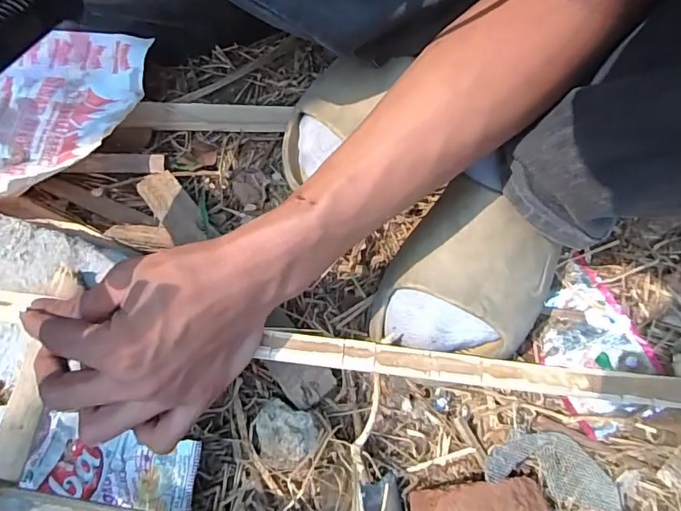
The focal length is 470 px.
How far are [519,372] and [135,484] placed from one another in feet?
0.843

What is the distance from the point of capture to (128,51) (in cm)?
42.2

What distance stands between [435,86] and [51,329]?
24.5cm

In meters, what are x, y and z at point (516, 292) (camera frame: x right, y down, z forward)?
(0.123, 0.025, 0.334)

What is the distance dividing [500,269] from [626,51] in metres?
0.149

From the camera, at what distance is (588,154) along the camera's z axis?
22.8 cm

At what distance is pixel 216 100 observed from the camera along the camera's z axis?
467 mm

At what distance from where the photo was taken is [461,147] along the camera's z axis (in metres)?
0.259

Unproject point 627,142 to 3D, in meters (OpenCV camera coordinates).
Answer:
(0.126, -0.050, 0.209)

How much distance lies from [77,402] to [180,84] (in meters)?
0.343

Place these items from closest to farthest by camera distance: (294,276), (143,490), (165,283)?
(165,283) → (294,276) → (143,490)

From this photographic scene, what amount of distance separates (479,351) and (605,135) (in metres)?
0.182

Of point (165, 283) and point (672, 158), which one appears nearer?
point (672, 158)

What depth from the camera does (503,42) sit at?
246mm

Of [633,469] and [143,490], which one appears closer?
[143,490]

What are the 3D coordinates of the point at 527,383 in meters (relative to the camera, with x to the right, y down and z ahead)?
(0.121, 0.082, 0.312)

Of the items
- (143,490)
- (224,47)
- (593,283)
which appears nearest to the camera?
(143,490)

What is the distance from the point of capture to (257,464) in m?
0.326

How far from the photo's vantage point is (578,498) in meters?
0.326

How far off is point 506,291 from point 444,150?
126 millimetres

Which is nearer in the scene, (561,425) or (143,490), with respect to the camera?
(143,490)

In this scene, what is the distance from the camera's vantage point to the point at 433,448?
345 mm

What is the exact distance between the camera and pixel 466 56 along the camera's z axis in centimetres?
25.2
